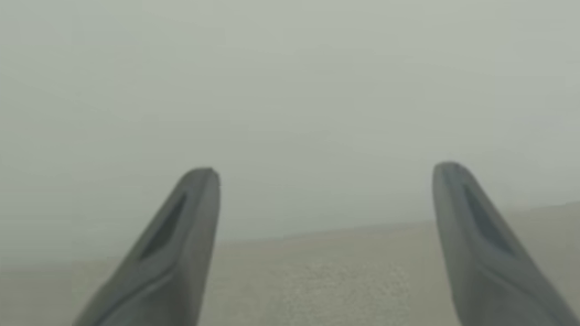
Question: Check whether the spot at pixel (500, 159) lies at a greater depth than the spot at pixel (360, 239). True or false?
Answer: true

Question: Check whether the spot at pixel (117, 122) lies at a greater depth than the spot at pixel (473, 74). True or false?
Answer: false

Question: Check whether the spot at pixel (294, 62) lies at a greater depth than the spot at pixel (394, 183). True or false?
Answer: false

Question: What is the depth value of the spot at pixel (40, 223)?
Answer: roughly 52.1 cm

